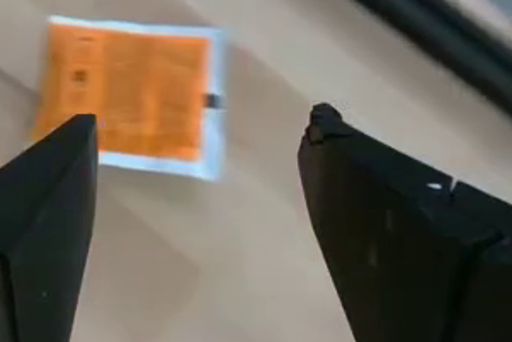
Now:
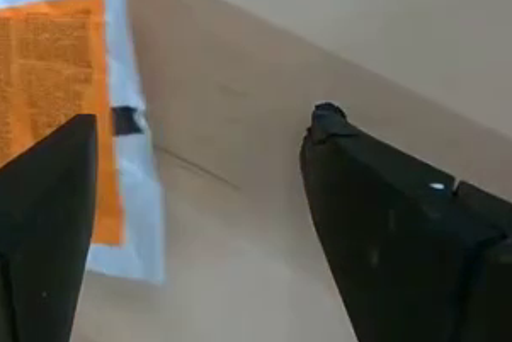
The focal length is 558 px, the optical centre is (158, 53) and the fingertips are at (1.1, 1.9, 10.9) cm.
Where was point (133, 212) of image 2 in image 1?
[206, 146]
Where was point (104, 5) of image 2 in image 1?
[209, 44]
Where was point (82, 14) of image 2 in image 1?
[195, 45]
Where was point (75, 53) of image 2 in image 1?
[189, 62]
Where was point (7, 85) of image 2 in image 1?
[144, 72]
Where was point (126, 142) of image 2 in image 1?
[209, 111]
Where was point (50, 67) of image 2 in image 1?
[172, 67]
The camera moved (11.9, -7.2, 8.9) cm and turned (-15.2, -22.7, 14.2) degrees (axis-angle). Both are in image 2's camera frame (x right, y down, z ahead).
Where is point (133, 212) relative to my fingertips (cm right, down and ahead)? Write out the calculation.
Match in image 1: (206, 146)
Lens distortion: small
Corrected for the turn = (206, 146) rotated by (15.2, 22.7, -14.2) degrees = (453, -48)
Parallax in x = 453 - 133 = 320 px
Pixels from centre = 453 - 158 = 295 px
Depth = (focal length * move right - pixels from centre * move ahead) / parallax = (558 * 11.9 - 295 * 8.9) / 320 = (6640.2 - 2625.5) / 320 = 4014.7 / 320 = 12.5 cm
Right of the camera = (x - centre x) * depth / focal length = (133 - 158) * 12.5 / 558 = -0.6 cm
Down from the camera = (y - centre y) * depth / focal length = (212 - 53) * 12.5 / 558 = 3.6 cm
From the fingertips = (right, down, depth) - fingertips = (-0.6, 3.6, 12.5) - (1.1, 1.9, 10.9) = (-1.7, 1.7, 1.6) cm
Would closing now pinch that exact spot? no
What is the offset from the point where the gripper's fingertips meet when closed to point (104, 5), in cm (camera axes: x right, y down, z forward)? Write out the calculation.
Match in image 1: (209, 44)
Lens distortion: small
Corrected for the turn = (209, 44) rotated by (15.2, 22.7, -14.2) degrees = (436, -166)
Parallax in x = 436 - 104 = 332 px
Pixels from centre = 436 - 158 = 278 px
Depth = (focal length * move right - pixels from centre * move ahead) / parallax = (558 * 11.9 - 278 * 8.9) / 332 = (6640.2 - 2474.2) / 332 = 4166 / 332 = 12.5 cm
Right of the camera = (x - centre x) * depth / focal length = (104 - 158) * 12.5 / 558 = -1.2 cm
Down from the camera = (y - centre y) * depth / focal length = (5 - 53) * 12.5 / 558 = -1.1 cm
From the fingertips = (right, down, depth) - fingertips = (-1.2, -1.1, 12.5) - (1.1, 1.9, 10.9) = (-2.3, -3.0, 1.6) cm
Would closing now pinch that exact spot? no
